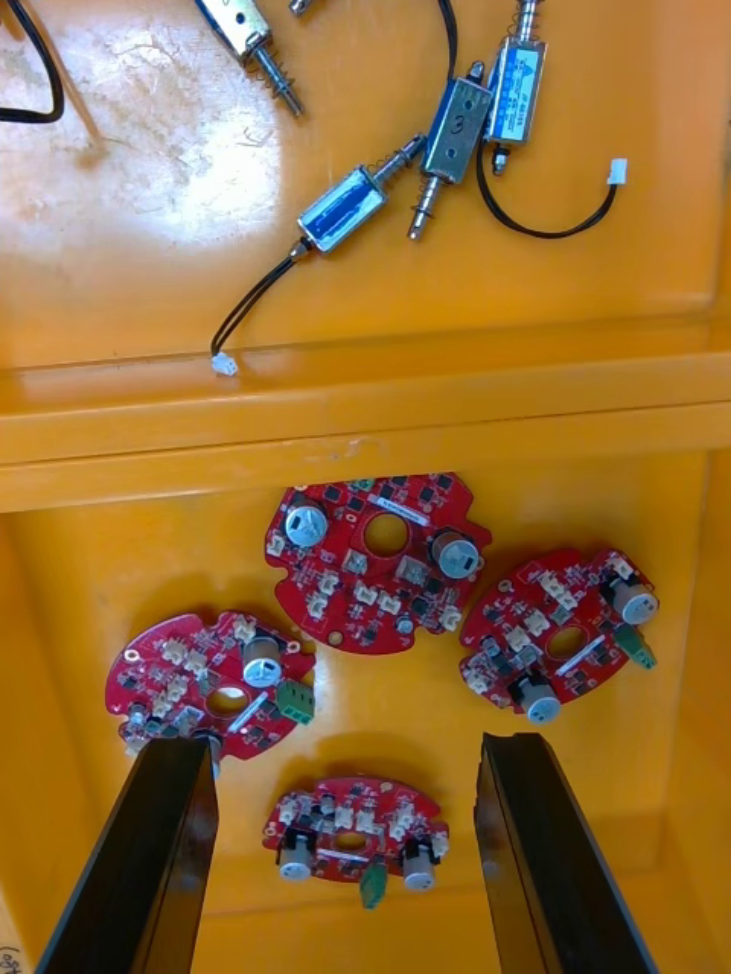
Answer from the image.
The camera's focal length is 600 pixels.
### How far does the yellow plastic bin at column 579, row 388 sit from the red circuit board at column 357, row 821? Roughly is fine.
Roughly 24 cm.

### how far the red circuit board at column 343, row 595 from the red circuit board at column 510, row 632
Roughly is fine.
About 8 cm.

